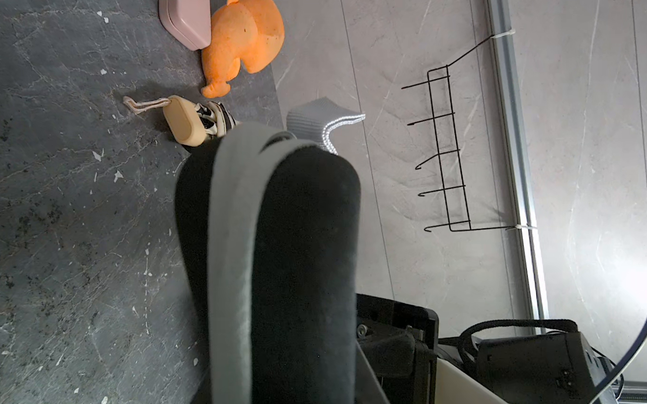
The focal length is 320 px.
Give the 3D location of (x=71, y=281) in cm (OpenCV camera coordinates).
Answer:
(-18.6, 5.5, 21.8)

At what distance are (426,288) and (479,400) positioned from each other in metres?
0.686

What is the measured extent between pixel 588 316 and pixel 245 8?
88.2cm

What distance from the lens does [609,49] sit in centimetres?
64.3

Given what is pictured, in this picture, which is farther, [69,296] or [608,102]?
[608,102]

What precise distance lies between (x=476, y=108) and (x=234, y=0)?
0.534 m

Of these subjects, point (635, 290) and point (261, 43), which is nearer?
point (261, 43)

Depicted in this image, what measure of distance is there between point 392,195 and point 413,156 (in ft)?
0.322

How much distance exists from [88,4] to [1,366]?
0.271 metres

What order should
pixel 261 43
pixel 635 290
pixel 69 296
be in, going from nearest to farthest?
pixel 69 296, pixel 261 43, pixel 635 290

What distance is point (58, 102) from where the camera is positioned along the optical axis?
0.722 feet

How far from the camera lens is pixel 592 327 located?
754 millimetres

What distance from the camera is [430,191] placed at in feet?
2.507

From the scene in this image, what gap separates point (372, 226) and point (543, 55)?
47.6 centimetres

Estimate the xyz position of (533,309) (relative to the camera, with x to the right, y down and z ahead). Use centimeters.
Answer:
(44.2, 21.2, 75.2)

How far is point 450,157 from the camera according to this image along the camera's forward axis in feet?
2.427

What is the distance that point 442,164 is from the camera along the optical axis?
746 mm

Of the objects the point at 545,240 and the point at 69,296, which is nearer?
the point at 69,296

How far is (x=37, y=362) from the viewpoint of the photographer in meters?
0.192

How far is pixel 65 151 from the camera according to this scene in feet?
0.729

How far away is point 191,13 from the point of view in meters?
0.363

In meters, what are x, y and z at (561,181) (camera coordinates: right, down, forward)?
(0.477, -0.041, 0.706)

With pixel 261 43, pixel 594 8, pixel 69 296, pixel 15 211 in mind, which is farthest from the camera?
pixel 594 8
